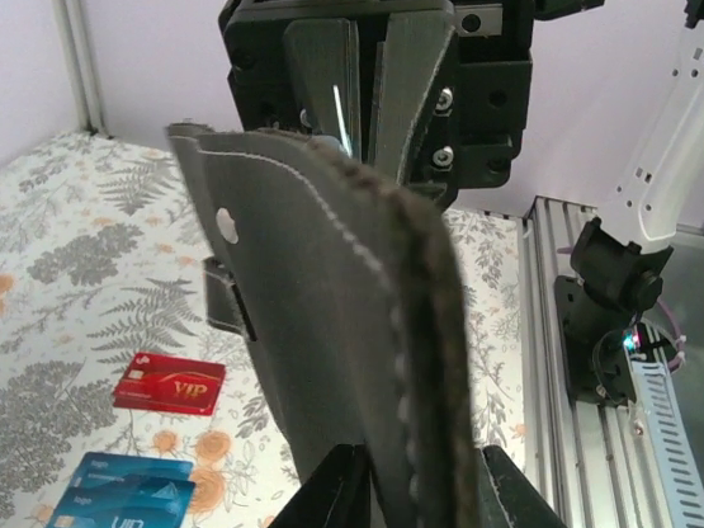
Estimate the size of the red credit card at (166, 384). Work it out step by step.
Physical span ≈ 8.8 cm
Edges: (122, 378), (218, 392)
Span in pixels = √((218 − 122)² + (392 − 378)²) = 97 px
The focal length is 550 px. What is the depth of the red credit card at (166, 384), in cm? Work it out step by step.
Depth = focal length × physical span / span in pixels = 550 × 8.8 / 97 = 49.9 cm
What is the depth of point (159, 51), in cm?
80.9
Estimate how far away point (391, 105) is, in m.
0.146
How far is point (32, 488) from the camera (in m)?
0.408
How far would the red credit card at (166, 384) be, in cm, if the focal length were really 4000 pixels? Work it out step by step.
Depth = focal length × physical span / span in pixels = 4000 × 8.8 / 97 = 362.9 cm
